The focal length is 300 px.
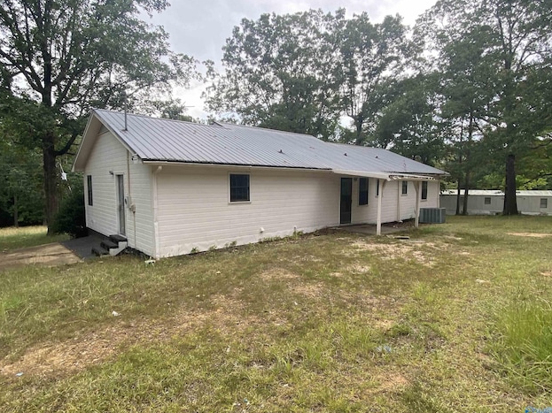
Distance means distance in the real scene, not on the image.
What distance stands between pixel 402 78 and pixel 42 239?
29.6 m

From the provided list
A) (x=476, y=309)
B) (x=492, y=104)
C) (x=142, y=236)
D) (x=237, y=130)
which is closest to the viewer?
(x=476, y=309)

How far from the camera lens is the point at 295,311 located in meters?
4.22

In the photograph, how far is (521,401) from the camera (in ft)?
7.84

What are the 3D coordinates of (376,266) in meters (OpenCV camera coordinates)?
(2.20, 1.32, 6.58)

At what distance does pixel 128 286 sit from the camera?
5.49 meters

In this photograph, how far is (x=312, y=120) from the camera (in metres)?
27.7

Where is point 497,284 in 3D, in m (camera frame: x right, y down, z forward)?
(3.87, 1.36, 5.21)

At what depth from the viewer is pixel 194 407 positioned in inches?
94.2

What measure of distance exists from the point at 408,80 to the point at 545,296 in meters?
25.7

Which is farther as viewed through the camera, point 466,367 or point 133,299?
point 133,299

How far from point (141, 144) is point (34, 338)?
513 centimetres

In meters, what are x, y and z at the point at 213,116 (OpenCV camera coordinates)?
(-6.25, -9.12, 30.31)

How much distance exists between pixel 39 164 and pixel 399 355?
29239 mm

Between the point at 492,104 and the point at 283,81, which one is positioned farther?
the point at 283,81

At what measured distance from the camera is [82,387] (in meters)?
2.63

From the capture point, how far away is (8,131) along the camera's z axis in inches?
618

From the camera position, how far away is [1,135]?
17220 millimetres

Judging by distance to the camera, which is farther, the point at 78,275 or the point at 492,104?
the point at 492,104

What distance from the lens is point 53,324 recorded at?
13.0ft

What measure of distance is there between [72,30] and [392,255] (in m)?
15.6

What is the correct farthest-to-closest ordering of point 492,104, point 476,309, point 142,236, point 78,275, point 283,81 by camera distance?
1. point 283,81
2. point 492,104
3. point 142,236
4. point 78,275
5. point 476,309

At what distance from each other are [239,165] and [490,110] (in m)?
18.1
